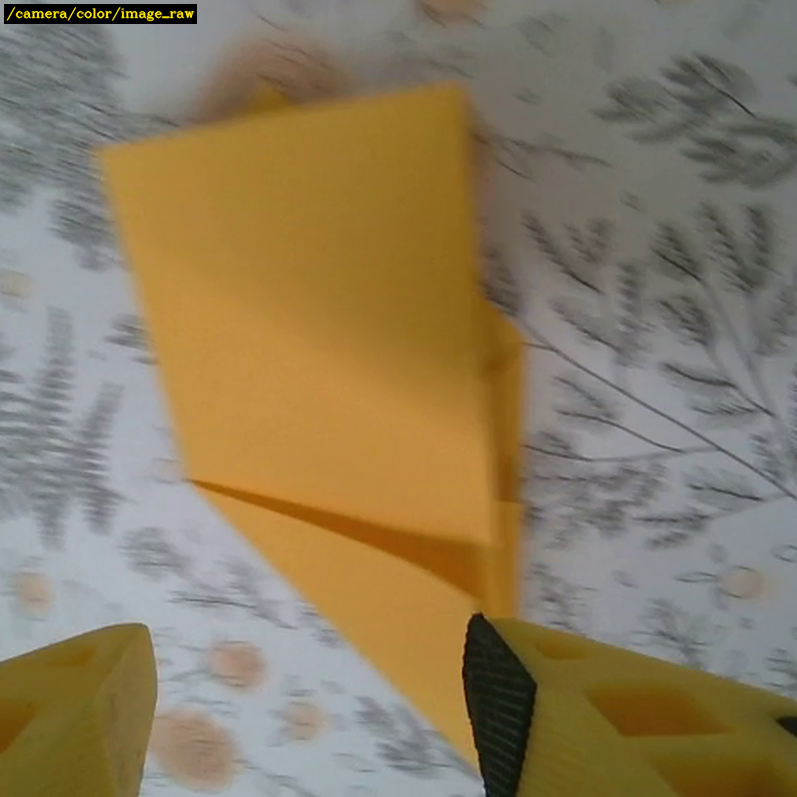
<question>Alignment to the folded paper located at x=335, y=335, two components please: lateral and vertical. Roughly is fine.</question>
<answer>right: 1 centimeter, up: 2 centimeters</answer>
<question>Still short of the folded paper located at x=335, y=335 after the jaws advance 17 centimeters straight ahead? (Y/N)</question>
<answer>N</answer>
